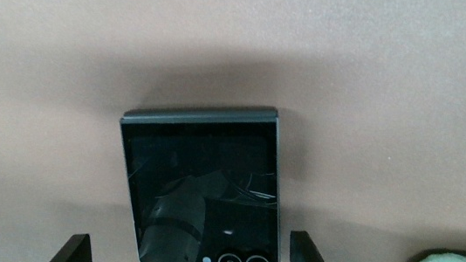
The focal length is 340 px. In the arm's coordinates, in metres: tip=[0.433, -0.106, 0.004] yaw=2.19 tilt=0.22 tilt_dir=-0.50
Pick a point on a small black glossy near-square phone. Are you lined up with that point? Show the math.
Small black glossy near-square phone: at (201, 197)
Going straight down, the gripper lands at: (191, 238)
Error right in the picture ~ 0.007 m
Error up in the picture ~ 0.023 m
Picture right, in the arm's axes = (cos(yaw), sin(yaw)) = (cos(2.19), sin(2.19)) = (-0.580, 0.814)
Picture up, in the arm's axes = (-sin(yaw), cos(yaw)) = (-0.814, -0.580)
Move = error right * picture right + error up * picture up = 0.007 * (-0.580, 0.814) + 0.023 * (-0.814, -0.580) = (-0.023, -0.008) m
New position = tip + move = (0.433, -0.106) + (-0.023, -0.008) = (0.410, -0.114) m
Distance to move = sqrt((-0.023)**2 + (-0.008)**2) = 0.024 m
Lined up (within 0.02 m)? 0.024 >= 0.02, so no
